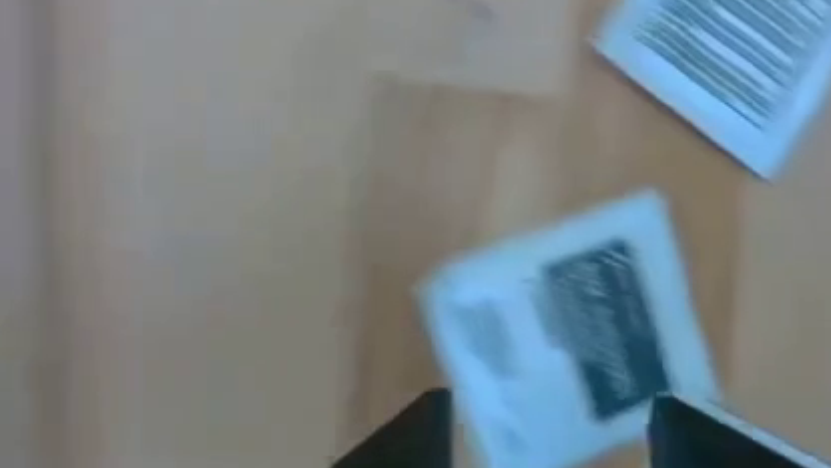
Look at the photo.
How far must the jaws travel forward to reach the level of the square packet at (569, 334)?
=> Approximately 3.5 cm.
